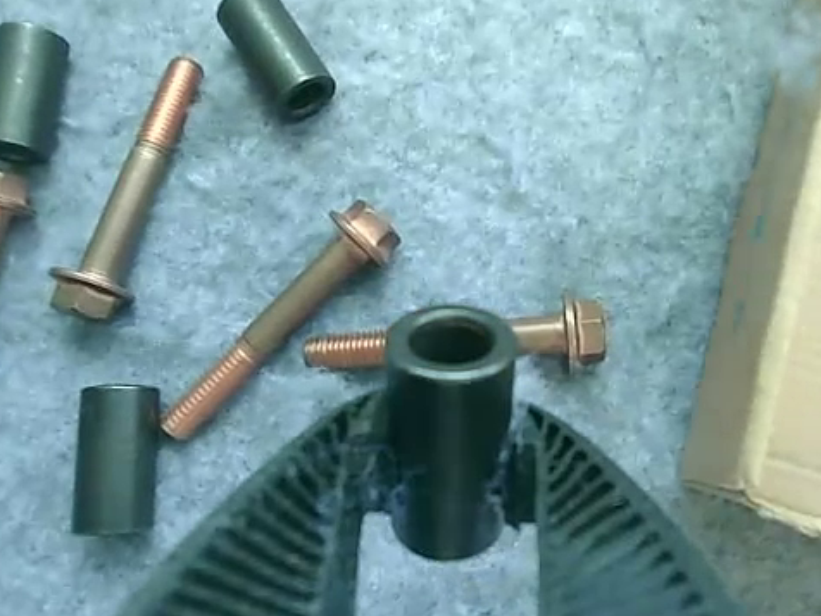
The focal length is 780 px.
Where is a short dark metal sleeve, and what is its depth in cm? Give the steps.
Location: (119, 425)
Opposite edges: (112, 534), (121, 386)
Span in the image = sqrt((121 - 112)**2 + (534 - 386)**2) = 148 px
Physical span ~ 3.3 cm
Distance = focal length * physical span / span in the image = 780 * 3.3 / 148 = 17.4 cm
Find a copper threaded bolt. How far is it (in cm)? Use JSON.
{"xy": [364, 240], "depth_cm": 19.1}
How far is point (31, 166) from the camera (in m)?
0.213
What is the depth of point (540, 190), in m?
0.209
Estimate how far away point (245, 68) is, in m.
0.219
